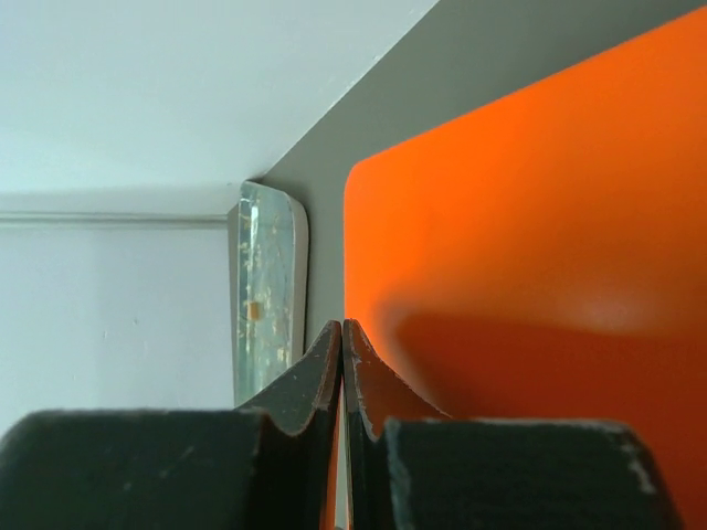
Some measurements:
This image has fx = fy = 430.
From where the picture was taken, the point at (432, 262) is about 128 mm away.
From where the picture was taken, the point at (72, 114) is about 363 mm away.
From where the picture was taken, the point at (215, 96) is about 340 mm away.
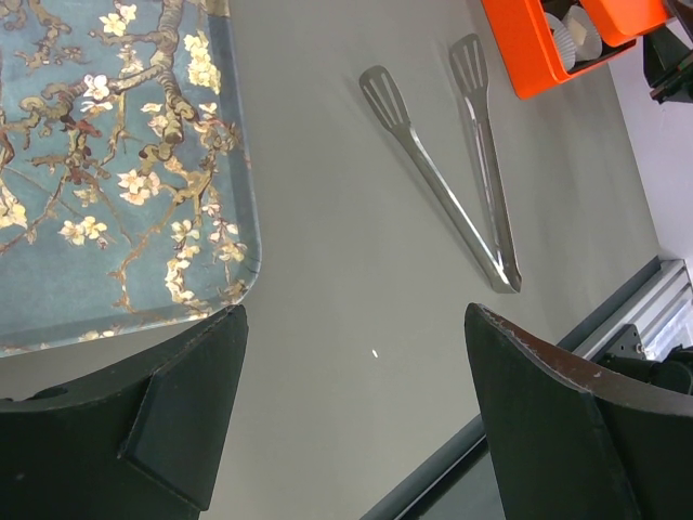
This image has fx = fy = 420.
From where the picture was taken, the point at (184, 236) is about 296 mm away.
From where the picture was taken, the point at (488, 278) is about 458 mm away.
From where the picture was taken, the point at (626, 204) is about 629 mm away.
